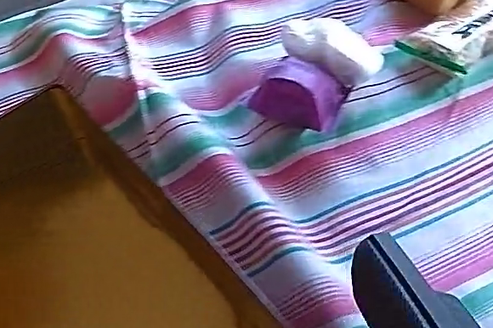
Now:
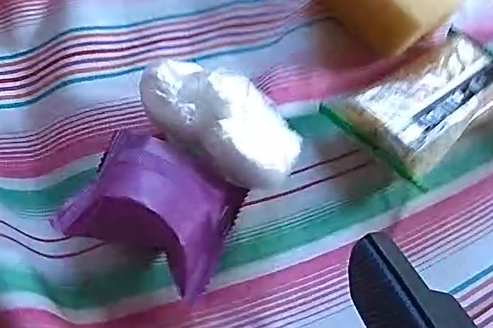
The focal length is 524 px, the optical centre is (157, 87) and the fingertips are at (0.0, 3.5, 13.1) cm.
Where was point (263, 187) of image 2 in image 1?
[363, 82]
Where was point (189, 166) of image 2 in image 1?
[316, 69]
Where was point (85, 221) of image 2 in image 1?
[256, 102]
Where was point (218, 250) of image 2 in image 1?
[339, 113]
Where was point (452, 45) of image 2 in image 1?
[485, 0]
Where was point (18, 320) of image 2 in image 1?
[218, 161]
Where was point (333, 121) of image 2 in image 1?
[404, 51]
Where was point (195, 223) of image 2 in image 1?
[323, 98]
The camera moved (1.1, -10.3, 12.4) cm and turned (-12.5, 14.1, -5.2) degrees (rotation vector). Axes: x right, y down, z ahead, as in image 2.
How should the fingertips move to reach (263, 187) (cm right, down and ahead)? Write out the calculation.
Match in image 1: (363, 82)
Lens distortion: large, but it mostly cancels out here
With the camera's turn undone = (363, 82) rotated by (12.5, -14.1, 5.2) degrees = (232, -18)
Disparity in y = -18 - 187 = -205 px
Pixels from centre = -18 - 87 = -105 px
Depth = (focal length * move down - pixels from centre * move ahead) / disparity = (524 * (-10.3) - (-105) * 12.4) / (-205) = (-5397.2 - (-1302)) / (-205) = -4095.2 / (-205) = 20.0 cm
Right of the camera = (x - centre x) * depth / focal length = (263 - 157) * 20.0 / 524 = 4.0 cm
Down from the camera = (y - centre y) * depth / focal length = (187 - 87) * 20.0 / 524 = 3.8 cm
Offset = (right, down, depth) - fingertips = (4.0, 3.8, 20.0) - (0.0, 3.5, 13.1) = (4.0, 0.3, 6.9) cm
If I closed now, would that point be between the fingertips? no
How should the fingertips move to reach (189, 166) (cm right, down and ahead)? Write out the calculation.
Match in image 1: (316, 69)
Lens distortion: small
With the camera's turn undone = (316, 69) rotated by (12.5, -14.1, 5.2) degrees = (191, -37)
Disparity in y = -37 - 166 = -203 px
Pixels from centre = -37 - 87 = -124 px
Depth = (focal length * move down - pixels from centre * move ahead) / disparity = (524 * (-10.3) - (-124) * 12.4) / (-203) = (-5397.2 - (-1537.6)) / (-203) = -3859.6 / (-203) = 19.0 cm
Right of the camera = (x - centre x) * depth / focal length = (189 - 157) * 19.0 / 524 = 1.2 cm
Down from the camera = (y - centre y) * depth / focal length = (166 - 87) * 19.0 / 524 = 2.9 cm
Offset = (right, down, depth) - fingertips = (1.2, 2.9, 19.0) - (0.0, 3.5, 13.1) = (1.2, -0.6, 5.9) cm
If I closed now, would that point be between the fingertips? no
